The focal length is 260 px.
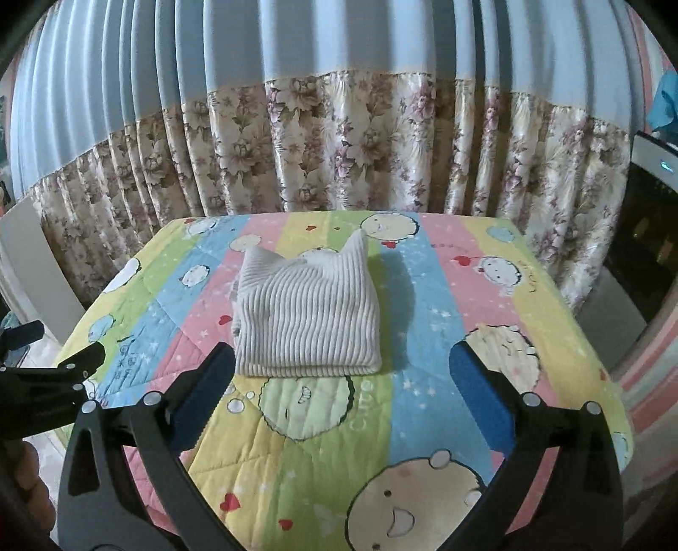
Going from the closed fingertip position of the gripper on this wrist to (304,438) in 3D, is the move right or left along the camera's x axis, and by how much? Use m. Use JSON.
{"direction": "left", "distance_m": 0.039}

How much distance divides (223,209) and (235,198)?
152 mm

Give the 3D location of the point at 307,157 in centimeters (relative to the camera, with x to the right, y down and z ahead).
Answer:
(-10.9, -38.6, 82.9)

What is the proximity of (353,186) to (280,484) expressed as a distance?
772 mm

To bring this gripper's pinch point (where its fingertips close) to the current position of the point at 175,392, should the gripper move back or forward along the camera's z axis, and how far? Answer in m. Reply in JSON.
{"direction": "back", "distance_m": 0.058}

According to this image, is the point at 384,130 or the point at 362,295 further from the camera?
the point at 384,130

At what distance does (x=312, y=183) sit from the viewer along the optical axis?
35.19 inches

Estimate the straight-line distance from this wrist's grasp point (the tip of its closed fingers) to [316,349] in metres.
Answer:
0.171

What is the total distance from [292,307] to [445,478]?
269mm

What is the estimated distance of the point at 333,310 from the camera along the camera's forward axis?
0.317m

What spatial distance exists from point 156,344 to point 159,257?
1.011ft

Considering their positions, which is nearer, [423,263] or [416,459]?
[416,459]

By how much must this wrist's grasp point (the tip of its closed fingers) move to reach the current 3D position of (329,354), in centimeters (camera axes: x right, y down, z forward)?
(-1.2, 5.8, 15.8)

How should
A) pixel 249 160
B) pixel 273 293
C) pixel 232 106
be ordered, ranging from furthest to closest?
pixel 249 160
pixel 232 106
pixel 273 293

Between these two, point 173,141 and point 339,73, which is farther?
point 173,141

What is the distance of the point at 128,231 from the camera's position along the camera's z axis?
3.433 feet

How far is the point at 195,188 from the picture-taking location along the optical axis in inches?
35.03

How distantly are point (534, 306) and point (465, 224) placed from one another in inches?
12.23

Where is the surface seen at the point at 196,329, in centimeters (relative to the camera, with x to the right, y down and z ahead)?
(-22.9, 9.4, 36.8)

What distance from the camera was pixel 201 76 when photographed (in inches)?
24.31

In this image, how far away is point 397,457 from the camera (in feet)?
0.706

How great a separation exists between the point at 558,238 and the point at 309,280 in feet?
2.597

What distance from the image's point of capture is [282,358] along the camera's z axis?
0.292 meters

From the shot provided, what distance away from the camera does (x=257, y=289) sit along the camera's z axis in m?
0.330

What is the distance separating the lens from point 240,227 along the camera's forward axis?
64.7cm

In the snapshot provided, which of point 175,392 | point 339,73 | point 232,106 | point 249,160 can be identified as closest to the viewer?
point 175,392

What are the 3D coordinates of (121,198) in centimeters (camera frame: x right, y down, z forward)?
(-109.0, -36.6, 93.5)
